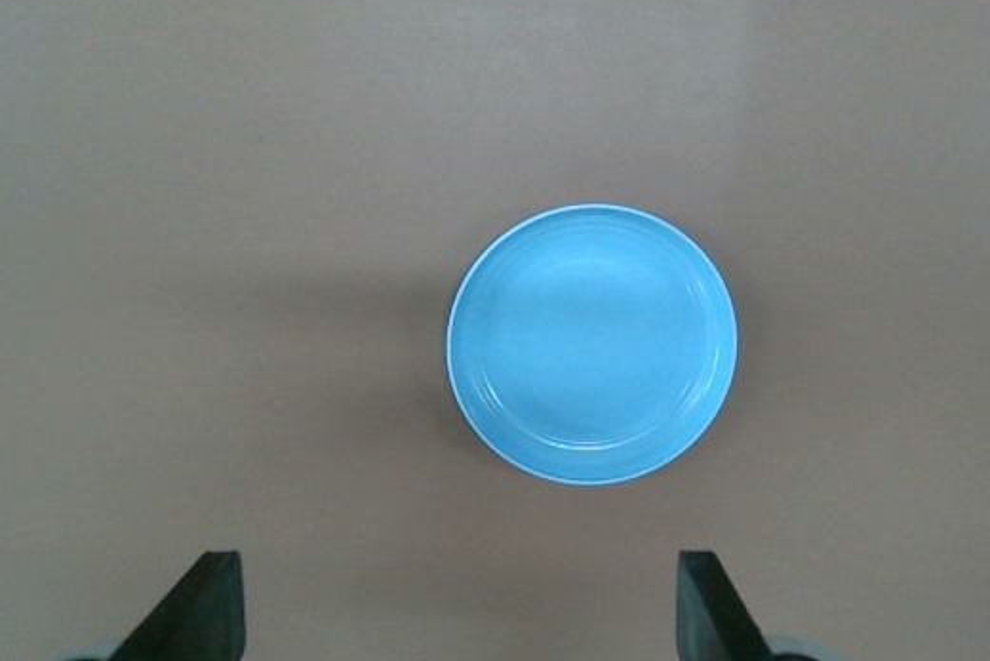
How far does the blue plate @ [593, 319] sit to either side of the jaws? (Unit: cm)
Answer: 6.9 centimetres right
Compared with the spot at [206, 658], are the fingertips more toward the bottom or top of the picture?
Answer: top
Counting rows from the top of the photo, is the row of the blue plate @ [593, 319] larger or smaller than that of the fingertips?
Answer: smaller
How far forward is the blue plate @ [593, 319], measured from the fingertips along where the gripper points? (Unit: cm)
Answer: 35.6 centimetres
